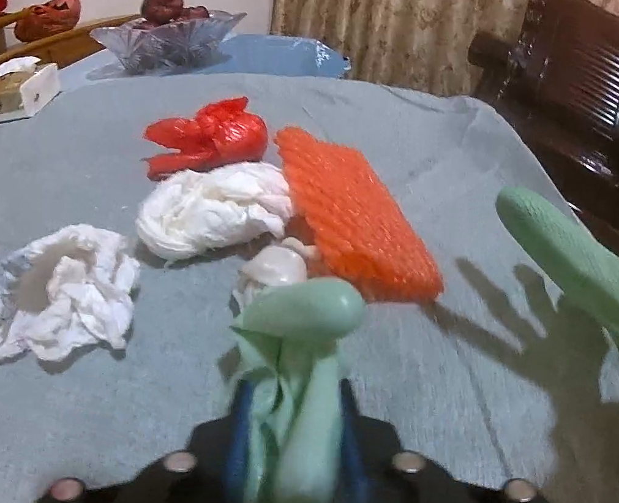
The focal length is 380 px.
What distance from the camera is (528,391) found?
0.14 meters

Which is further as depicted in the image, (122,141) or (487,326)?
(122,141)

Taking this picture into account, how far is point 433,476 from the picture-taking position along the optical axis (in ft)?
0.22

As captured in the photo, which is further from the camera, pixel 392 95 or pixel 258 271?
pixel 392 95

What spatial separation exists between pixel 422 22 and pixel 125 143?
6.771 feet

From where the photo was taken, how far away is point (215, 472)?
0.07m

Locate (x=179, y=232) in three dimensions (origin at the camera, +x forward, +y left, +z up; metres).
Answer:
(0.172, 0.061, 0.010)

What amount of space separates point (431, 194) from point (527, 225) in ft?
0.48

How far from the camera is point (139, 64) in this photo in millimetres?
521

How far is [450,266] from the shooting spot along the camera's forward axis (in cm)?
20.6

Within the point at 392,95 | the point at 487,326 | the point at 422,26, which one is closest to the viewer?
the point at 487,326

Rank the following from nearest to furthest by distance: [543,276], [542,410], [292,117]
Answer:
[542,410]
[543,276]
[292,117]

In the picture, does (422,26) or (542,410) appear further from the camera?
(422,26)

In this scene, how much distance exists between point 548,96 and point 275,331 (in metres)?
1.81

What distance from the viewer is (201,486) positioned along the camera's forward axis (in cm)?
6.5

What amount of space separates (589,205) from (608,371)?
3.770ft

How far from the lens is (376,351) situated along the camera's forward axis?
15.7cm

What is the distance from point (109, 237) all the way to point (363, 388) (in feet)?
0.42

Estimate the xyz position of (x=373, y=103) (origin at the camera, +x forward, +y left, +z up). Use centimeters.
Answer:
(38.5, -6.9, 16.2)

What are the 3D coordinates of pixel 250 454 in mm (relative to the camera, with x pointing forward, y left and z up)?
(87, 15, -52)

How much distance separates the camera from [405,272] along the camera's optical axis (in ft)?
0.55

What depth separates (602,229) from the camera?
972 mm

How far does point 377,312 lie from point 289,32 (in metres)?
2.56
